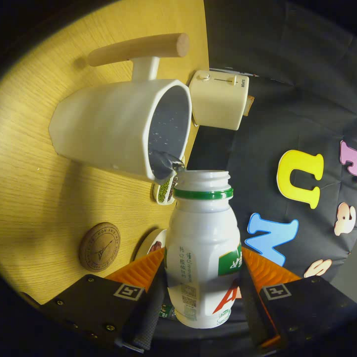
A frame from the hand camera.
pixel (x=247, y=180)/the bottle near (x=202, y=253) farther from lens: pixel (x=247, y=180)
depth diff pixel (x=263, y=186) - pixel (x=125, y=127): 55 cm
farther object (pixel (x=332, y=169) | pixel (x=81, y=200)): pixel (x=332, y=169)
pixel (x=107, y=109) depth estimate: 8 cm
